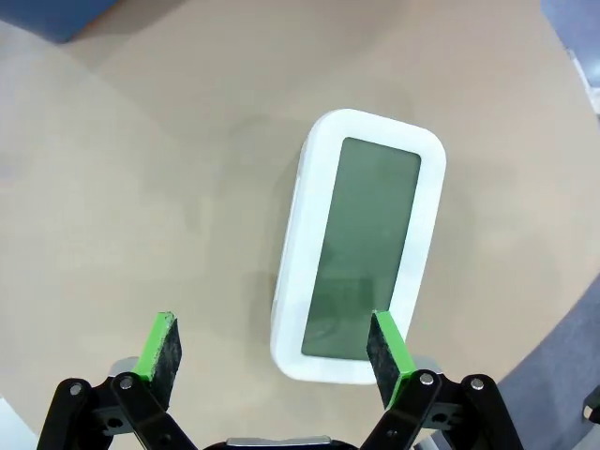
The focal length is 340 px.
Q: Camera distance of the digital clock at pixel (361, 244)?
1) 16.1 centimetres 2) 10.7 centimetres
A: 1) 16.1 centimetres
Q: Distance from the digital clock at pixel (361, 244) to the spot at (70, 38)?
1) 44.6 centimetres 2) 23.5 centimetres 3) 84.5 centimetres
A: 2) 23.5 centimetres
Q: what is distance of the spot at (309, 165) to the camera
1) 4.6 centimetres 2) 15.2 centimetres 3) 8.4 centimetres 4) 27.5 centimetres
A: 2) 15.2 centimetres
Q: The spot at (70, 38) vs the spot at (590, 302), which is nearer the lens?
1) the spot at (70, 38) 2) the spot at (590, 302)
A: 1) the spot at (70, 38)
Q: What is the depth value of the spot at (23, 179)?
1) 8.4 centimetres 2) 3.9 centimetres 3) 17.9 centimetres
A: 3) 17.9 centimetres
Q: Tell me the distance from the camera to the spot at (345, 295).
1) 4.9 centimetres 2) 8.9 centimetres 3) 16.3 centimetres
A: 3) 16.3 centimetres
